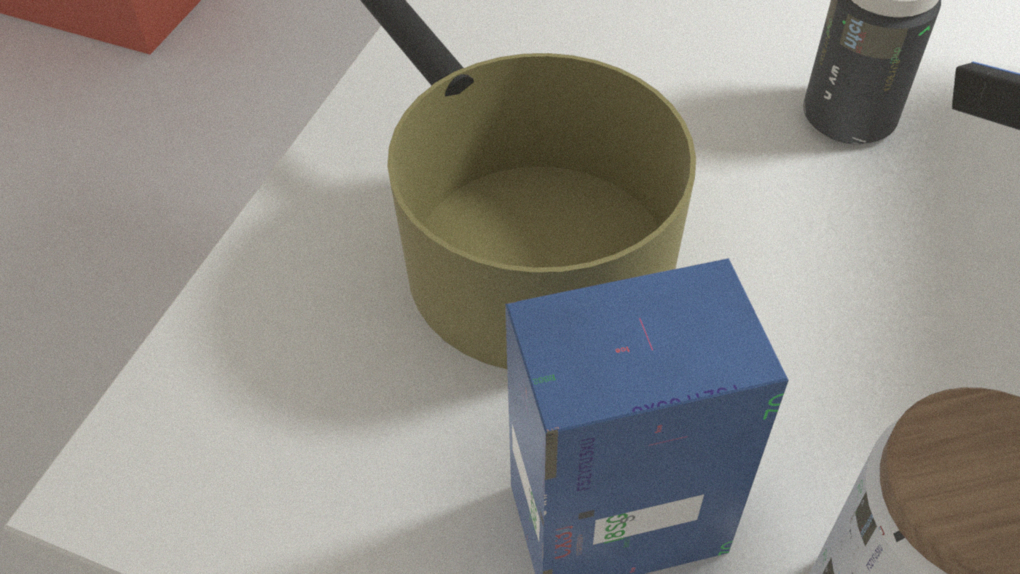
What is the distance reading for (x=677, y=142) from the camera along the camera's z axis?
61.0 centimetres

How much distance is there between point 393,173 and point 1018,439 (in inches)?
13.09

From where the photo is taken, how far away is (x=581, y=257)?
0.659 m

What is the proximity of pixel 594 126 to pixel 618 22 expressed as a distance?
17.2cm

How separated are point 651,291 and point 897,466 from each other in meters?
0.117

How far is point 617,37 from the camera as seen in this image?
2.611 ft

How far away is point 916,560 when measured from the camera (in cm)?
39.8

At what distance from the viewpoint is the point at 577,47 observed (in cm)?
78.9

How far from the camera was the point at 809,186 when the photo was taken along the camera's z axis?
69.8 cm

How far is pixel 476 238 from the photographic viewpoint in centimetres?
67.0

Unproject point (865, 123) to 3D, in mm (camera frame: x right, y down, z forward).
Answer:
(234, -108, 699)

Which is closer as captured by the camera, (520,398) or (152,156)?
(520,398)

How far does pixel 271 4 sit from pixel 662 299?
1.821m

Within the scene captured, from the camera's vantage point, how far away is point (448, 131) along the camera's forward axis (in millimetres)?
654

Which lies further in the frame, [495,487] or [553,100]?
[553,100]

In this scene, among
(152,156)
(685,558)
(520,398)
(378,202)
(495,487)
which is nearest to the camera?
(520,398)

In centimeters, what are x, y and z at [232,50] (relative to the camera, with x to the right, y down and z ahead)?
(-52.2, -44.5, 200.2)
